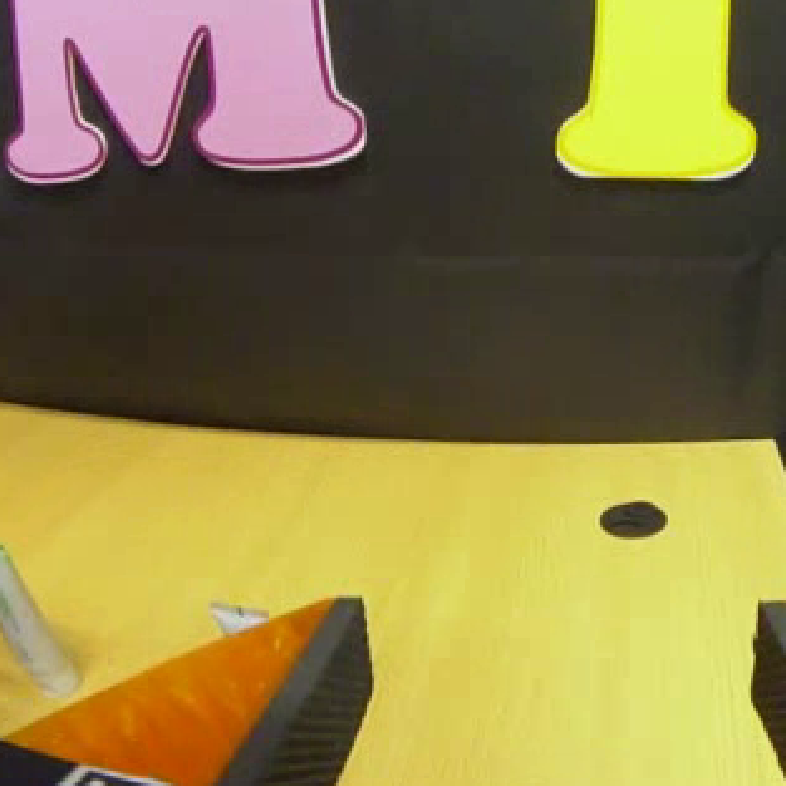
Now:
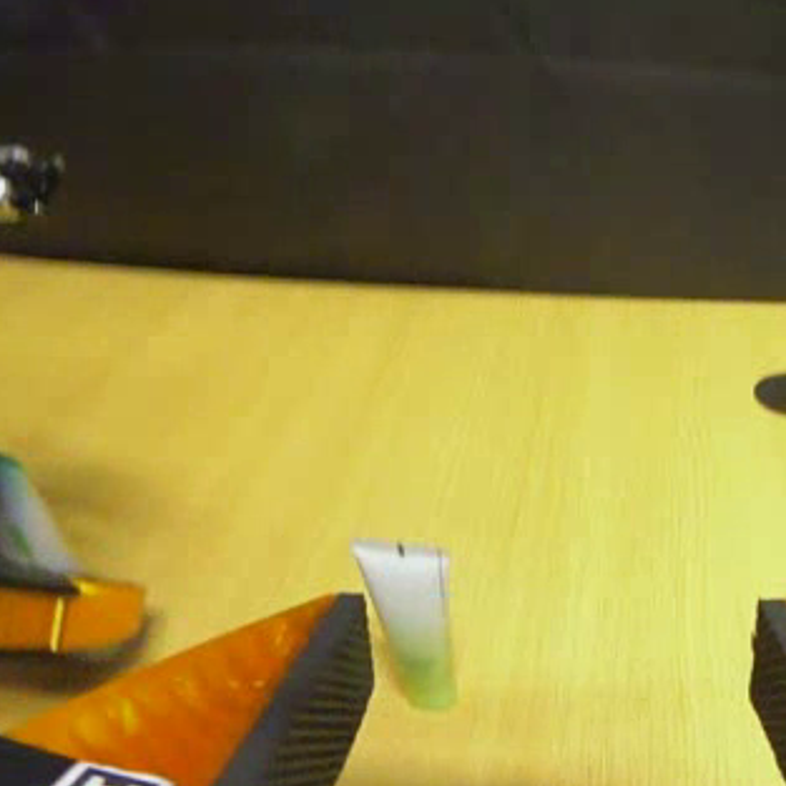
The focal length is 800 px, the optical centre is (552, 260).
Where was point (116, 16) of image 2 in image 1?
[78, 219]
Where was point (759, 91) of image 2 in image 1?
[590, 266]
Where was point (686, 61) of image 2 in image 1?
[524, 246]
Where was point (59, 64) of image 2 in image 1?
[37, 254]
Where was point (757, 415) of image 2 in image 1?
[601, 539]
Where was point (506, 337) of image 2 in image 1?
[402, 476]
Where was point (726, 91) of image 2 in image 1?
[561, 268]
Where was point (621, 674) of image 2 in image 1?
[442, 732]
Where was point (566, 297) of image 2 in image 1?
[457, 441]
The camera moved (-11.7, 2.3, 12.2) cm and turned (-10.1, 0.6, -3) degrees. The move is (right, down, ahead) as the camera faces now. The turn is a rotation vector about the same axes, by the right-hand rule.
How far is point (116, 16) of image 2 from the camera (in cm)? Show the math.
In image 1: (78, 219)
Lens distortion: too large to triangulate
Depth ~ 49.7 cm
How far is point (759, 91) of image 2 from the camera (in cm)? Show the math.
In image 1: (590, 266)
Lens distortion: too large to triangulate
Depth ~ 53.2 cm
